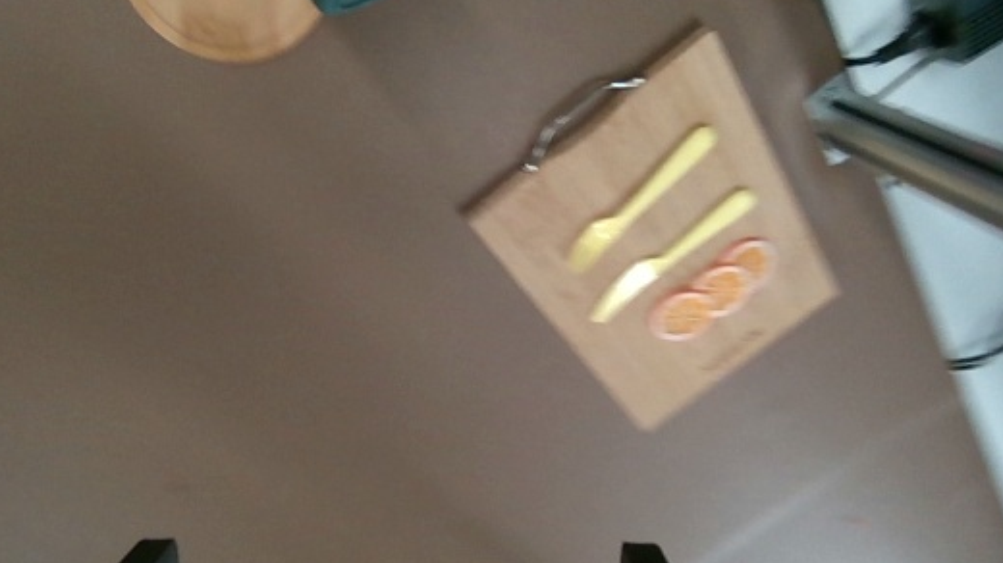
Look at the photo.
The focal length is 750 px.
breadth of the board at pixel (537, 213) = 24.2 centimetres
depth of the board at pixel (537, 213) = 61.5 centimetres
